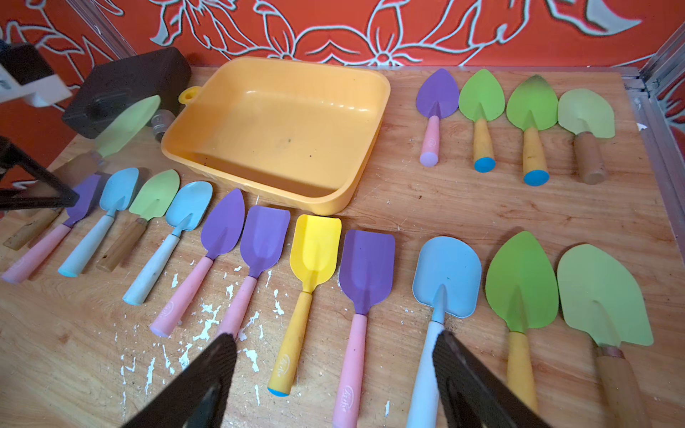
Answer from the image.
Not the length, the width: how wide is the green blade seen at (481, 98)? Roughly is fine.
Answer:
0.08 m
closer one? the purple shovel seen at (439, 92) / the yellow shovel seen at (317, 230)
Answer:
the yellow shovel
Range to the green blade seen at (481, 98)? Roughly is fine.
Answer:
0.42 m
